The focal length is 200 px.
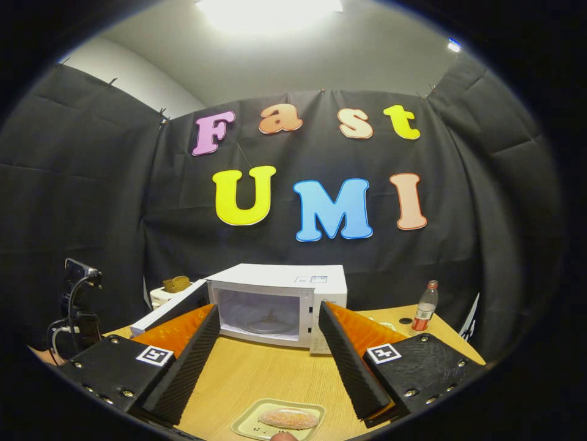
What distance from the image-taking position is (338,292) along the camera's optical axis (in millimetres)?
406

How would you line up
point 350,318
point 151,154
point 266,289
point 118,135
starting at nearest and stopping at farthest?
1. point 350,318
2. point 266,289
3. point 118,135
4. point 151,154

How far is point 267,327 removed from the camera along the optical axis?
524 mm

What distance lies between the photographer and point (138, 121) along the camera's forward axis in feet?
2.84

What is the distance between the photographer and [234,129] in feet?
3.18

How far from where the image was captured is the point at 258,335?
0.48m

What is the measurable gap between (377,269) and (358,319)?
0.75 m

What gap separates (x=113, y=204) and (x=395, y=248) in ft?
4.98

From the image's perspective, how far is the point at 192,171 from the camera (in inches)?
37.63

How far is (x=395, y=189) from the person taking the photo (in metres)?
0.81

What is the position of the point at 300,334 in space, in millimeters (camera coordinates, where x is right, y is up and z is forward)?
(30, -349, 450)

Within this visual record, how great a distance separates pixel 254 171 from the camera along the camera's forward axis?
36.01 inches

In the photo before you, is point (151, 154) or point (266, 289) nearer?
point (266, 289)

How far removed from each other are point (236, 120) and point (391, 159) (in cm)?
88.1

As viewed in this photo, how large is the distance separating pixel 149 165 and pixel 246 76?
167.5 centimetres

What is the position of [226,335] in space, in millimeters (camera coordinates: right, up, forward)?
(-207, -432, 514)

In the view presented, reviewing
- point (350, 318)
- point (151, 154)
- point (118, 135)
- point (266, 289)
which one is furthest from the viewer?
point (151, 154)

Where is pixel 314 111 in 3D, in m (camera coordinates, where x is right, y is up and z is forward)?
(0.137, 0.682, 0.931)

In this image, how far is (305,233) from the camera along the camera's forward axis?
2.791ft

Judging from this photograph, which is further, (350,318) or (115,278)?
(115,278)

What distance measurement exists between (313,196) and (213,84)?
218.3 centimetres

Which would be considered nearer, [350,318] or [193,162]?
[350,318]

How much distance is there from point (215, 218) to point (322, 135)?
2.353 feet
